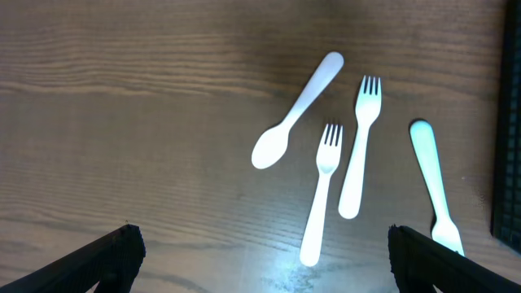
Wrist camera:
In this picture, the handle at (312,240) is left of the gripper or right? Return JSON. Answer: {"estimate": "right"}
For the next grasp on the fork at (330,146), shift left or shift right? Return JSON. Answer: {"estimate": "right"}
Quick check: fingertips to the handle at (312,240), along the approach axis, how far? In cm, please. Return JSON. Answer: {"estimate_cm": 15.2}
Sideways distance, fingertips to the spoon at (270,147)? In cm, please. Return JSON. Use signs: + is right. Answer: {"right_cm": 1.0}
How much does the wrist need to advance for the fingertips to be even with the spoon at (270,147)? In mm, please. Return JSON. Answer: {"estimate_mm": 208}
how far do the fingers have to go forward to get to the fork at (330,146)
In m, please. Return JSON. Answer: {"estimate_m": 0.199}
